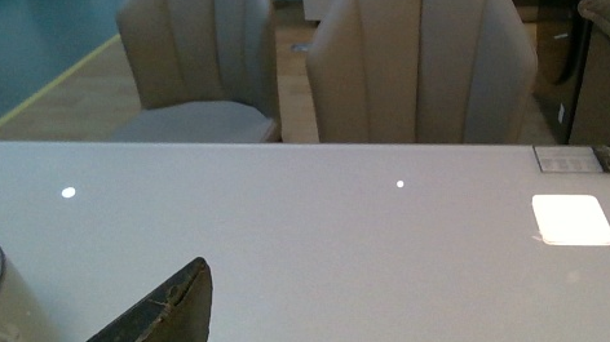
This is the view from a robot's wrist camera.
tcp to the pot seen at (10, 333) along the approach axis, how far
Use cm.
19.2 centimetres
Move the jaws to point at the pot: how far each way in cm?
left by 28.8 centimetres, down by 23.4 centimetres
